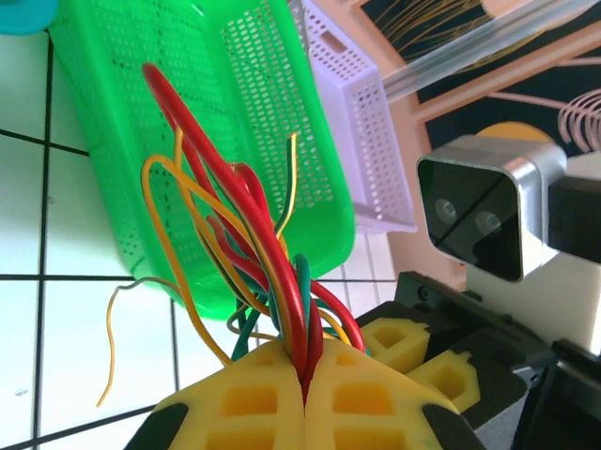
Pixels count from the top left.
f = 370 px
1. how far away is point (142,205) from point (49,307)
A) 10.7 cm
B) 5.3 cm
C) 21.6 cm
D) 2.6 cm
A)
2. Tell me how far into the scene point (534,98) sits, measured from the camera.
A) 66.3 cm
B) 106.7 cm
A)
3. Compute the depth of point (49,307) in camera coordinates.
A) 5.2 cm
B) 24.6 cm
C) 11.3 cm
B)
